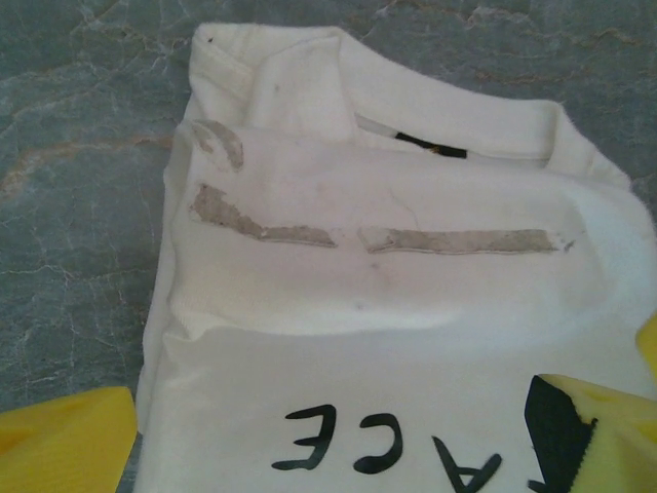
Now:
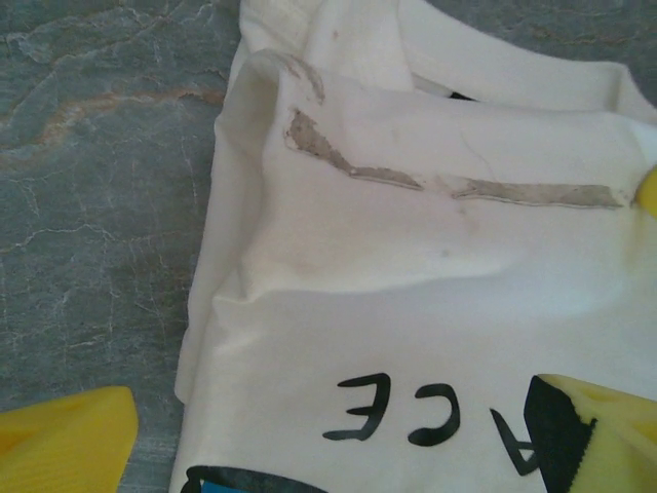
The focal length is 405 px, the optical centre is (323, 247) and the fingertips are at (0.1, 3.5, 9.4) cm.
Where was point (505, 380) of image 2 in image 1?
[446, 410]
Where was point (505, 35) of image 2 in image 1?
[448, 77]
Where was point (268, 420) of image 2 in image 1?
[219, 450]
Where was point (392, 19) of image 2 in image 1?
[333, 69]
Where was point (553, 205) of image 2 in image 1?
[480, 253]
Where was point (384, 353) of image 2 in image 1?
[324, 388]
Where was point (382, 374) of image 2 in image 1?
[328, 405]
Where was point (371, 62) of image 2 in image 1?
[312, 111]
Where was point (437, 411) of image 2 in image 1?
[381, 440]
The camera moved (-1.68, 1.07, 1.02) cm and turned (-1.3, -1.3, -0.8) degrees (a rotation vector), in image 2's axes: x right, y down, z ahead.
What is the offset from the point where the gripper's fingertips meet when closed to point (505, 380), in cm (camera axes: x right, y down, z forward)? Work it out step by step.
In image 1: (446, 410)
Lens distortion: small
With the camera's turn undone = (446, 410) rotated by (1.3, 1.3, 0.8) degrees = (453, 402)
Shift in x = 453 - 505 = -52 px
Pixels from centre = 453 - 323 = 130 px
Depth = (focal length * move right - pixels from centre * move ahead) / shift = (405 * (-1.68) - 130 * 1.02) / (-52) = (-680.4 - 132.6) / (-52) = -813 / (-52) = 15.6 cm
Right of the camera = (x - centre x) * depth / focal length = (505 - 323) * 15.6 / 405 = 7.0 cm
Down from the camera = (y - centre y) * depth / focal length = (380 - 247) * 15.6 / 405 = 5.1 cm
From the fingertips = (right, down, depth) - fingertips = (7.0, 5.1, 15.6) - (0.1, 3.5, 9.4) = (6.9, 1.6, 6.2) cm
Would closing now pinch that exact spot? no
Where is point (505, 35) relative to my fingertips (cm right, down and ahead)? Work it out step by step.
In image 1: (448, 77)
Lens distortion: small
With the camera's turn undone = (448, 77) rotated by (1.3, 1.3, 0.8) degrees = (462, 67)
Shift in x = 462 - 505 = -43 px
Pixels from centre = 462 - 323 = 139 px
Depth = (focal length * move right - pixels from centre * move ahead) / shift = (405 * (-1.68) - 139 * 1.02) / (-43) = (-680.4 - 141.78) / (-43) = -822.18 / (-43) = 19.1 cm
Right of the camera: about 8.7 cm
Down from the camera: about -10.1 cm
From the fingertips = (right, down, depth) - fingertips = (8.7, -10.1, 19.1) - (0.1, 3.5, 9.4) = (8.6, -13.6, 9.7) cm
Would closing now pinch that exact spot? no
